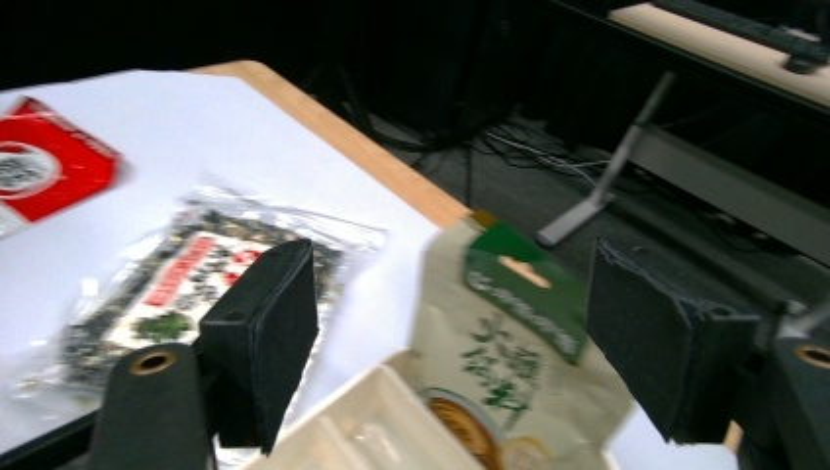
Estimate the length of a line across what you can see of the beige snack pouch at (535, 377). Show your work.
Real size ~ 12.7 cm
Edge pixels: (425, 259), (602, 448)
Apparent size = sqrt((602 - 425)**2 + (448 - 259)**2) = 259 px
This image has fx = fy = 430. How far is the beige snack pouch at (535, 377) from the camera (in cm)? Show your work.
Distance = focal length * real size / apparent size = 430 * 12.7 / 259 = 21.1 cm
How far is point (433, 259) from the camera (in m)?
0.24
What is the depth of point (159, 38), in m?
1.08
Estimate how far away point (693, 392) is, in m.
0.07
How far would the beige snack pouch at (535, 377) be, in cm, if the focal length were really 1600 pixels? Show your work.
Distance = focal length * real size / apparent size = 1600 * 12.7 / 259 = 78.5 cm
